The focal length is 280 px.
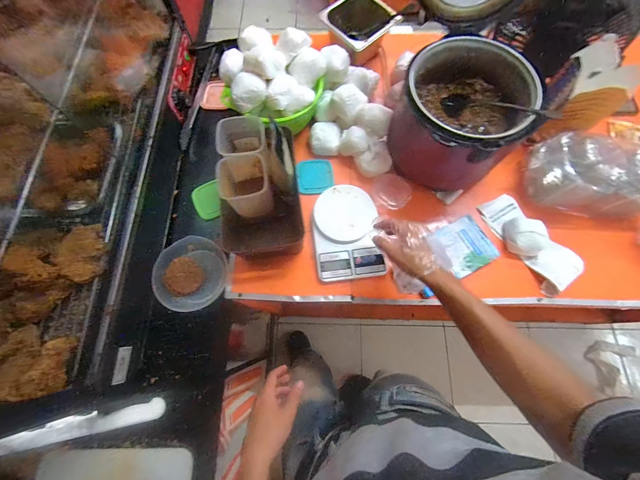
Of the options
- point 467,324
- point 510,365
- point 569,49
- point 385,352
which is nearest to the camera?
point 510,365

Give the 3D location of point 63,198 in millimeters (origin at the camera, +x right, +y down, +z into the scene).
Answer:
(-470, -75, 511)

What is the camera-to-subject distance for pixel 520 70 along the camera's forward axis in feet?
1.830

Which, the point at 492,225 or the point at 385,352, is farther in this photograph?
the point at 385,352

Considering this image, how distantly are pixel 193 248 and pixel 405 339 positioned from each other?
3.443 ft

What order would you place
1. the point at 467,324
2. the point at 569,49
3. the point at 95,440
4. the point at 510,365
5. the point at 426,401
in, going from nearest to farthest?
the point at 510,365
the point at 467,324
the point at 426,401
the point at 95,440
the point at 569,49

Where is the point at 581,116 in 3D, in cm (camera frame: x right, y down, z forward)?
(58.1, -27.4, 62.2)

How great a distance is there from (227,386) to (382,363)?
698 mm

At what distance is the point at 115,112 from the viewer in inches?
23.13

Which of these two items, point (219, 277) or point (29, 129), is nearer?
point (29, 129)

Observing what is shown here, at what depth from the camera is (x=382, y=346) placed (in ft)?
4.345

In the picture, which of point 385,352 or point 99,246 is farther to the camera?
point 385,352

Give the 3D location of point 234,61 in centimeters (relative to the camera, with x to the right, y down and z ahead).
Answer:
(-19.2, -39.8, 62.5)

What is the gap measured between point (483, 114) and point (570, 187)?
0.241m

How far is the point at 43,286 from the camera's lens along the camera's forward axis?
446 millimetres

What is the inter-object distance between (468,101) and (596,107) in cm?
26.6

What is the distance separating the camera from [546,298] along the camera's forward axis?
1.992 feet

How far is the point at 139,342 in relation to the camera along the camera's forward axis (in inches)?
22.87

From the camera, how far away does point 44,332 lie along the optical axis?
45.7 centimetres

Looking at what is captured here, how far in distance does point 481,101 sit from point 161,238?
769mm

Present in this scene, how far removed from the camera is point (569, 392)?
32.2 cm

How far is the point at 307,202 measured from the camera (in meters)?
0.678

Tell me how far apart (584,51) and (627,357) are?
1.500 metres
